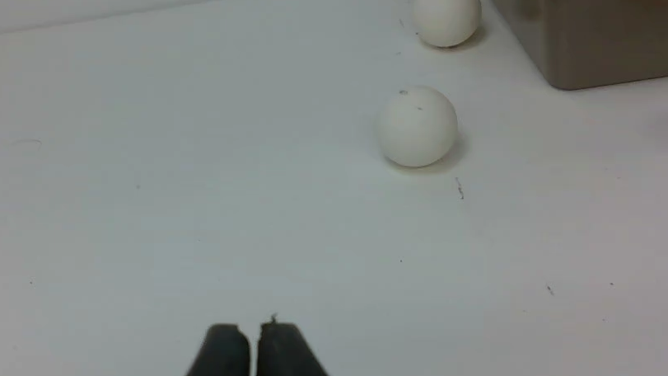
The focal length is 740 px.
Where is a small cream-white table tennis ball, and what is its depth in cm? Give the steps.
Pixel: (418, 116)
Edge pixels: (378, 133), (456, 120)
Size in the image = √((456 − 378)² + (133 − 120)²) = 79 px
Real size ≈ 3.8 cm
Distance = focal length × real size ÷ size in the image = 740 × 3.8 ÷ 79 = 35.6 cm
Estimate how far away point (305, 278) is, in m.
0.33
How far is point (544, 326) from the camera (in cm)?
29.4
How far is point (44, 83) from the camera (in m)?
0.51
